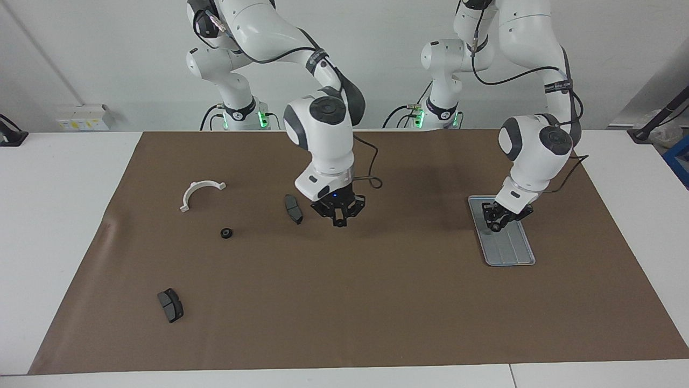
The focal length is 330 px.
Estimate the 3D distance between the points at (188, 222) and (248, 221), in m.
0.180
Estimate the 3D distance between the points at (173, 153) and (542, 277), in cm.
123.9
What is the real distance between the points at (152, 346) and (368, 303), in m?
0.537
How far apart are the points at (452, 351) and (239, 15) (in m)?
0.902
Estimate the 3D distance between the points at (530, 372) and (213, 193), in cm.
99.9
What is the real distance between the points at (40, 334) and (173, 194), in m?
0.465
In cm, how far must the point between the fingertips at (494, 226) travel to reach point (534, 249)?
13.0
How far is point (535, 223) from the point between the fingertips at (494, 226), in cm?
15.5
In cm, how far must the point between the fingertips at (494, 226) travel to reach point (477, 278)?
17.1
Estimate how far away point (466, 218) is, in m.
1.020
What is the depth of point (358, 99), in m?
0.694
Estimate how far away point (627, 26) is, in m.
1.621
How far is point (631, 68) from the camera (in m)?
1.830
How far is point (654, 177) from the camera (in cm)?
114.8
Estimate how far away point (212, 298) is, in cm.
86.7
